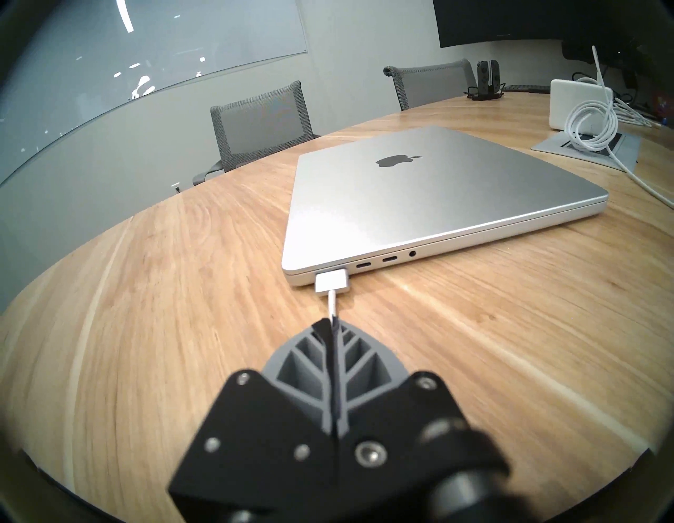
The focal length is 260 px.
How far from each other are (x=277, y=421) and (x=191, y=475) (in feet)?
0.076

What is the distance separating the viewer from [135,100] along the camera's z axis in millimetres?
1547

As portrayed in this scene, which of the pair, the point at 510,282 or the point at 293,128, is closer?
the point at 510,282

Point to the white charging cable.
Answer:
[332,307]

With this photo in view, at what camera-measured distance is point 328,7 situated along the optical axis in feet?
5.226

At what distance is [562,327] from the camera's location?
3.64 inches

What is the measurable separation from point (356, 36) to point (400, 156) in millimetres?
1941

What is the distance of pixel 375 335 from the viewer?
114mm

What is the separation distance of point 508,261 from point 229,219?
265 mm

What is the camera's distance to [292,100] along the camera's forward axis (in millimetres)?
1101

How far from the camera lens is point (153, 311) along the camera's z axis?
16.8cm

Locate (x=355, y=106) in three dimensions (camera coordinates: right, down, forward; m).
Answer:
(0.161, -1.245, 1.989)

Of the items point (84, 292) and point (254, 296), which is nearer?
point (254, 296)

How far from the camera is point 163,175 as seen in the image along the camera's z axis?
6.090 feet

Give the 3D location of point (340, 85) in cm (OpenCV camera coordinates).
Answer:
(5.0, -163.4, 225.7)

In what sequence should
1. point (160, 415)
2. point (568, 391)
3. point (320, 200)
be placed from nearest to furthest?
point (568, 391) → point (160, 415) → point (320, 200)

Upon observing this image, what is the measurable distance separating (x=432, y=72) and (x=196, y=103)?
1.774m

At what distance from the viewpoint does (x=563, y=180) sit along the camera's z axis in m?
0.162
